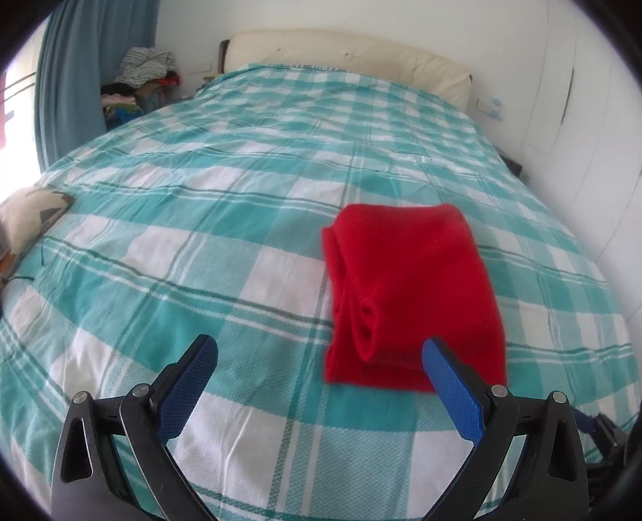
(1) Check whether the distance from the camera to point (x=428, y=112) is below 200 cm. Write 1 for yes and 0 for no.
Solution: 1
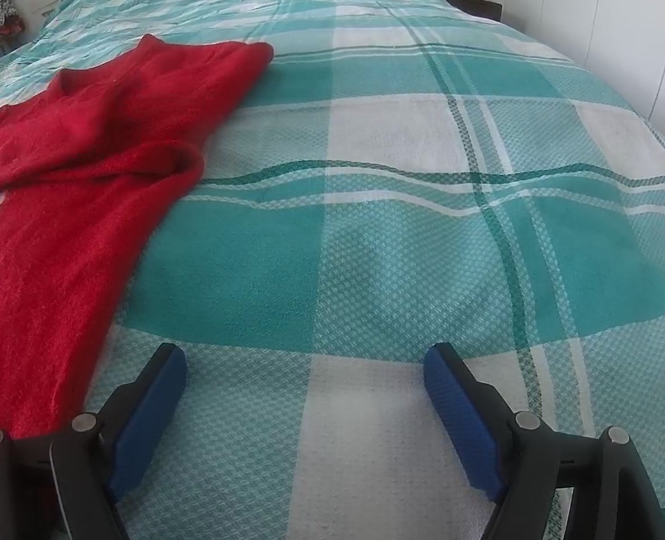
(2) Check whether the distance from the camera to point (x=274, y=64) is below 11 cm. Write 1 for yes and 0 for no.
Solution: 0
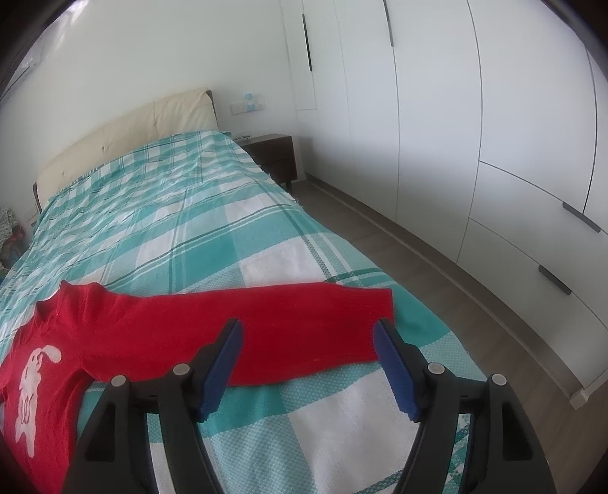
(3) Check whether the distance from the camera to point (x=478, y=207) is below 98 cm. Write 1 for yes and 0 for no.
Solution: 1
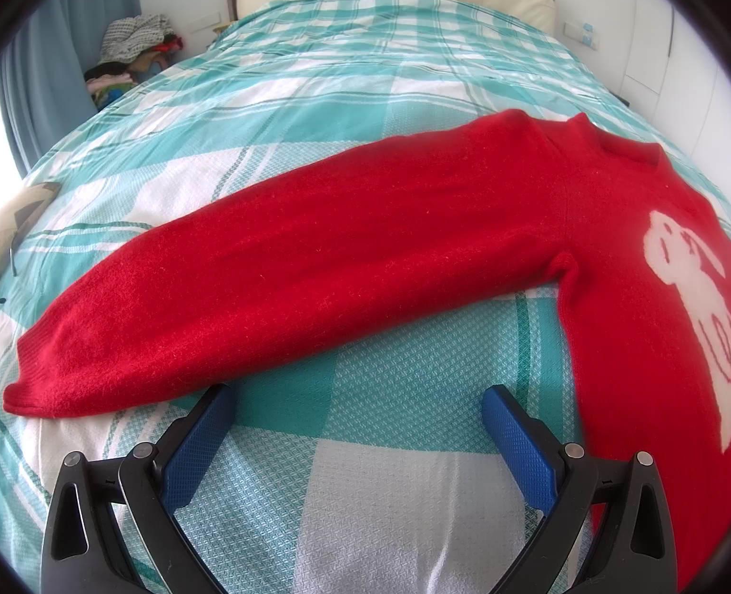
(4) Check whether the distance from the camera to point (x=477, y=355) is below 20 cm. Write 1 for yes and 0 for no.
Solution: 1
